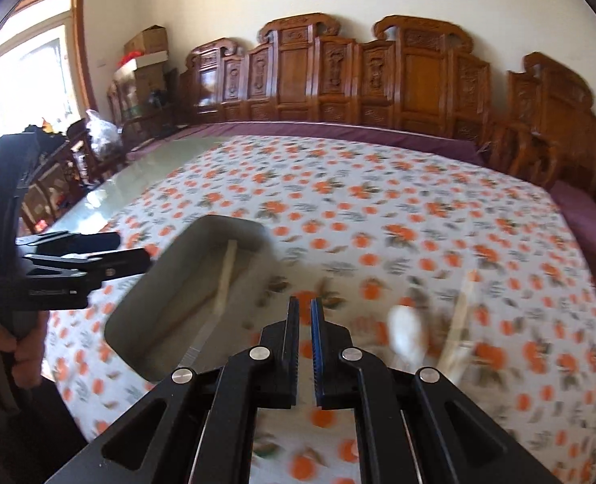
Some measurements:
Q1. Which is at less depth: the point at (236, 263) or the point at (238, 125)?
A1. The point at (236, 263)

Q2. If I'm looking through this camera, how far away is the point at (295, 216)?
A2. Roughly 38.4 cm

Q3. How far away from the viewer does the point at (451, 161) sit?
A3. Roughly 51.4 cm

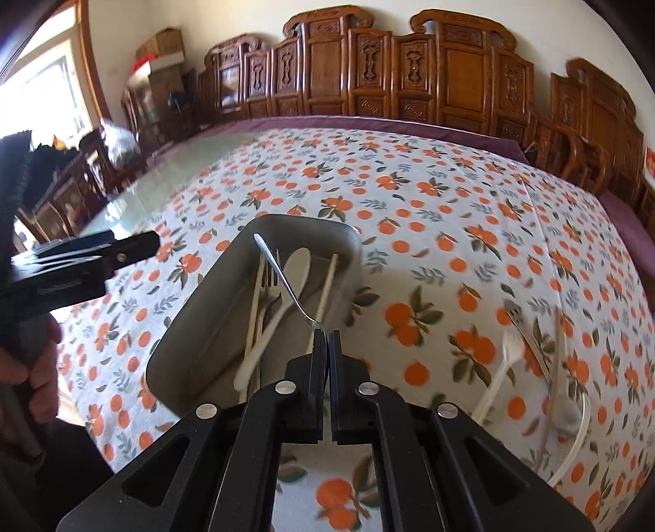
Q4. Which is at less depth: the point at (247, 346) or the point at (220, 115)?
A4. The point at (247, 346)

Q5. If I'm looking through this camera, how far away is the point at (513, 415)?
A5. Roughly 14.3 cm

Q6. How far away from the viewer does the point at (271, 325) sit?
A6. Roughly 21.6 cm

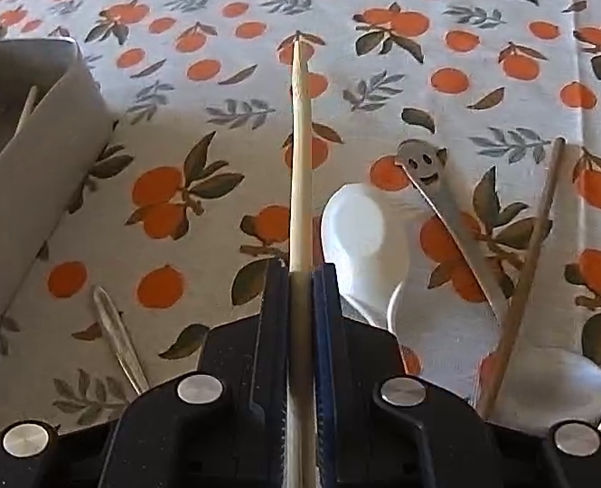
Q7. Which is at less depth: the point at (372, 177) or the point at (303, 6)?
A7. The point at (372, 177)

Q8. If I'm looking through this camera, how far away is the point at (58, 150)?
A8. Roughly 25.3 cm

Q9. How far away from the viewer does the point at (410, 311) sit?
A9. Roughly 20.7 cm

